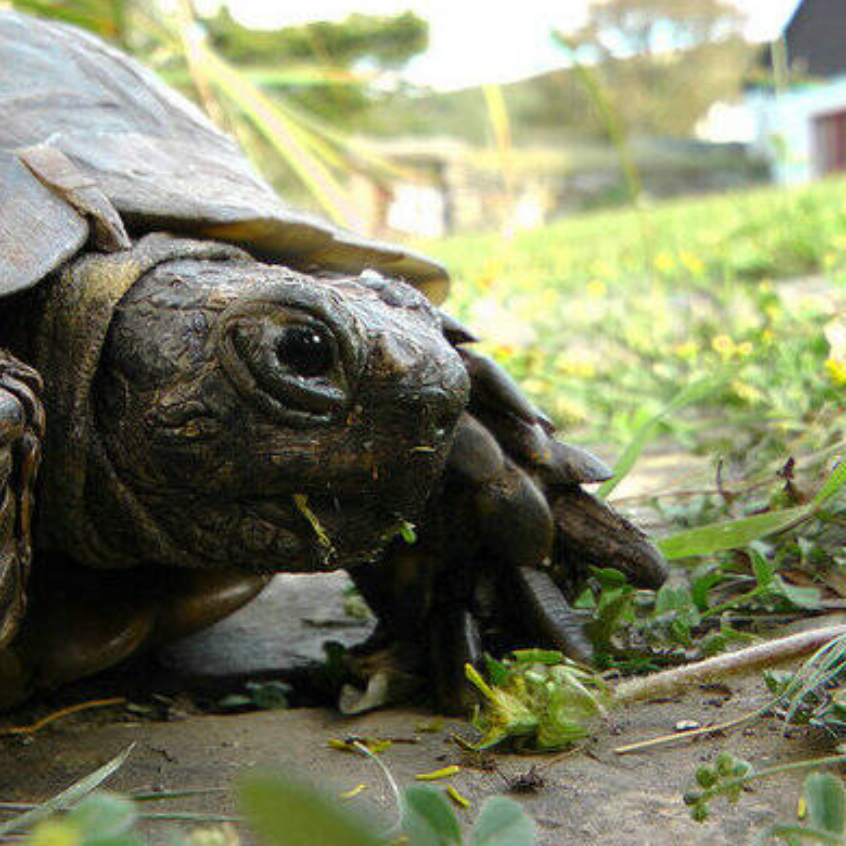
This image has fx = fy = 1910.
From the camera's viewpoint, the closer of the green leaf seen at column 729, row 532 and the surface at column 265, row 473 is the surface at column 265, row 473.
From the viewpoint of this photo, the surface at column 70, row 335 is 9 in away.
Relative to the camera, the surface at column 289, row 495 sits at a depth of 9 in.
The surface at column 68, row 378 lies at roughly 9 in from the camera.
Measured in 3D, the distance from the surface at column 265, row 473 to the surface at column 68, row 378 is 1 in.
